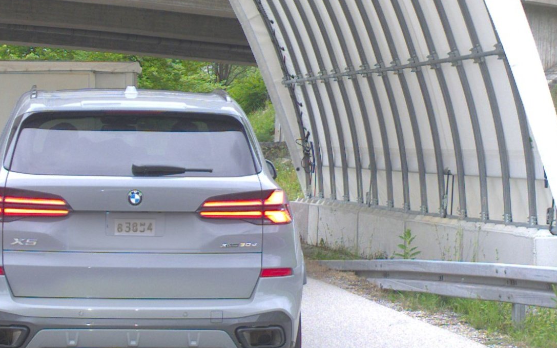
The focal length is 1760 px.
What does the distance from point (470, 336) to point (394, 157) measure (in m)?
9.63

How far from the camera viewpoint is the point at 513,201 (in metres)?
19.4

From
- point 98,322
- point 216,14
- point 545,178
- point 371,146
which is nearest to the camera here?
point 98,322

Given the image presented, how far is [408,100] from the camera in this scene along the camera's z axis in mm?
21915

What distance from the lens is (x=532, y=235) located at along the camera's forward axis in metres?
17.6

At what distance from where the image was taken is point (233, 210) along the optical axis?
362 inches

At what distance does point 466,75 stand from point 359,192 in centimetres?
593

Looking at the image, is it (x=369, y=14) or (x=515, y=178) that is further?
(x=369, y=14)

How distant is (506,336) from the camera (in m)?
13.5

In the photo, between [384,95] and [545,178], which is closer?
[545,178]

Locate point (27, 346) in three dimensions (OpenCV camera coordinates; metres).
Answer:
(-1.31, 0.89, 9.15)

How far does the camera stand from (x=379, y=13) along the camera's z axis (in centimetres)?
2172

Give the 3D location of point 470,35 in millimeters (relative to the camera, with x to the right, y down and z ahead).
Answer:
(2076, -1498, 19057)

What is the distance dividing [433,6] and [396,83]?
2669mm

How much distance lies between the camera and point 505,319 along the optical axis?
1403cm

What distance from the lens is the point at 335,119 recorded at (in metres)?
25.8

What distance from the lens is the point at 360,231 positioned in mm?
23792

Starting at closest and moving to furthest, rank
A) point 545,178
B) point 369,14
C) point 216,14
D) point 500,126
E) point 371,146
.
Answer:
point 545,178 < point 500,126 < point 369,14 < point 371,146 < point 216,14

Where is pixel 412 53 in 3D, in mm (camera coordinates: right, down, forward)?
(1604, -1444, 21105)

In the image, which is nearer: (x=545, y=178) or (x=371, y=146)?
(x=545, y=178)

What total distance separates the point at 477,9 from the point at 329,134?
798 cm

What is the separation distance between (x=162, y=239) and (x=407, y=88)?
1300 cm

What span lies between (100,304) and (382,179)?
15288 mm
